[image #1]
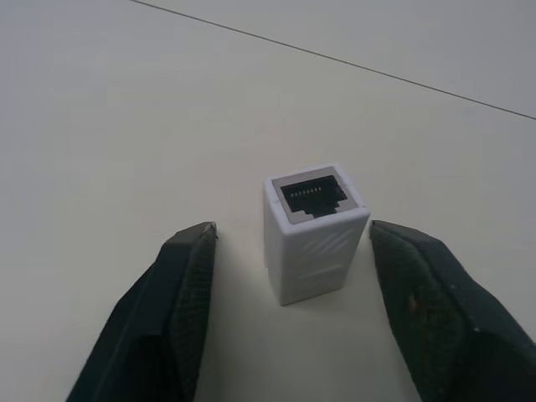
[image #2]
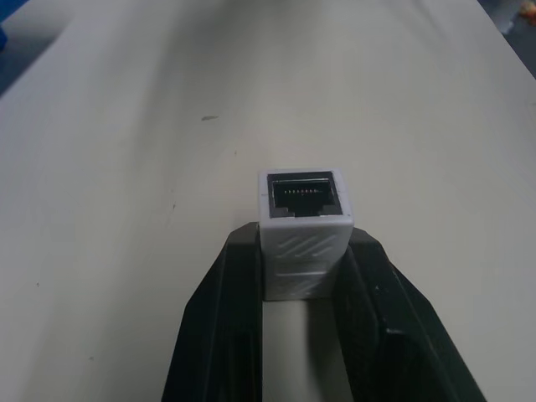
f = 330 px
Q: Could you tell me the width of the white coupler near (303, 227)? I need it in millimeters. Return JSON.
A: {"answer_mm": 20}
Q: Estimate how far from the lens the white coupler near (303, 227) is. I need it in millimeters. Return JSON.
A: {"answer_mm": 70}
